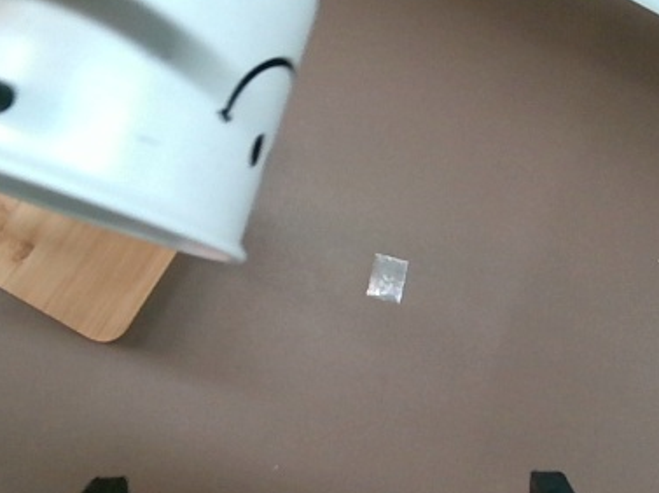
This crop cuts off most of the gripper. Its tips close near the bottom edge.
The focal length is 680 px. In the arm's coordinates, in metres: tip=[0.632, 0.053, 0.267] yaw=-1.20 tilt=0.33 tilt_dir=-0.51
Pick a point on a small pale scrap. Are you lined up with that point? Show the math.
Small pale scrap: at (388, 280)
Going straight down, the gripper lands at: (253, 383)
Offset right in the image ≈ 0.091 m
Offset up in the image ≈ 0.064 m
Image right, in the arm's axes = (cos(yaw), sin(yaw)) = (cos(-1.20), sin(-1.20)) = (0.362, -0.932)
Image up, in the arm's axes = (-sin(yaw), cos(yaw)) = (0.932, 0.362)
Move = offset right × image right + offset up × image up = 0.091 × (0.362, -0.932) + 0.064 × (0.932, 0.362) = (0.093, -0.062) m
Goal = tip + move = (0.632, 0.053) + (0.093, -0.062) = (0.725, -0.009) m
Length of the move = √(0.093² + (-0.062)²) = 0.112 m
Lined up (within 0.02 m)? 0.112 ≥ 0.02, so no
